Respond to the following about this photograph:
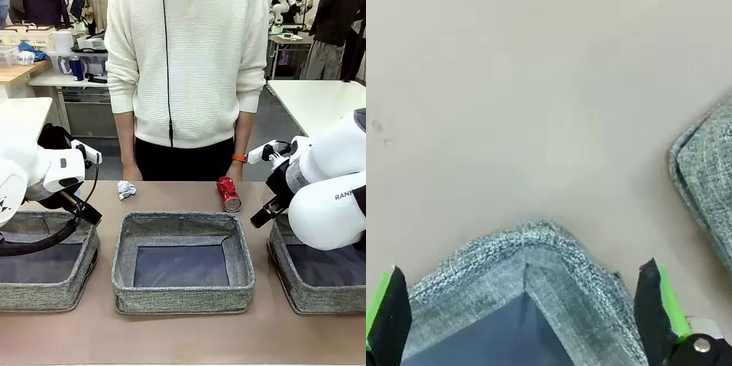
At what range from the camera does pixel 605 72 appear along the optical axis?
246 mm

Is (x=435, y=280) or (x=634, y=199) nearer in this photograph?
(x=435, y=280)

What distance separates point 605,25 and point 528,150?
3.67 inches

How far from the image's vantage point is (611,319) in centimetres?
16.4

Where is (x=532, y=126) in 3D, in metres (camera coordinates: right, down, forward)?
(-0.010, -0.034, 0.245)

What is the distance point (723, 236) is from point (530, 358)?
5.03 inches

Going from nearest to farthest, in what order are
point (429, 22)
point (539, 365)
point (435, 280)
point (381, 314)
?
point (381, 314), point (435, 280), point (539, 365), point (429, 22)

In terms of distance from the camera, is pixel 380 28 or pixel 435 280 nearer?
pixel 435 280

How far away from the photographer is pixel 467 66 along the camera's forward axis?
9.83 inches

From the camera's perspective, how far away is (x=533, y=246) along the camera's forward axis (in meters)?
0.17

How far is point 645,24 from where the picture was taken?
0.814ft

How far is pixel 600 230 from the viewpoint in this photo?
0.24 metres

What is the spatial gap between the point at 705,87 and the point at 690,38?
33 millimetres

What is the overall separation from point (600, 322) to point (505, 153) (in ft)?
0.37

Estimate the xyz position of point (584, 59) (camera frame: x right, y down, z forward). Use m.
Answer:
(0.023, -0.075, 0.248)

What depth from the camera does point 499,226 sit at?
24.1cm

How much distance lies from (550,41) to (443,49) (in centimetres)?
6.9

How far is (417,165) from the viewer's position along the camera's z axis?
0.25 metres

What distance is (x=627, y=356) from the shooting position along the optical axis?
0.730 feet

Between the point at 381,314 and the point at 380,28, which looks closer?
the point at 381,314

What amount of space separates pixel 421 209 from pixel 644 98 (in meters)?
0.15

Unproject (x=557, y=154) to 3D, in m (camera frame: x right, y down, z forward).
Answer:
(0.005, -0.016, 0.243)

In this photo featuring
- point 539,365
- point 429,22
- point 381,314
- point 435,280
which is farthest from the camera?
point 429,22
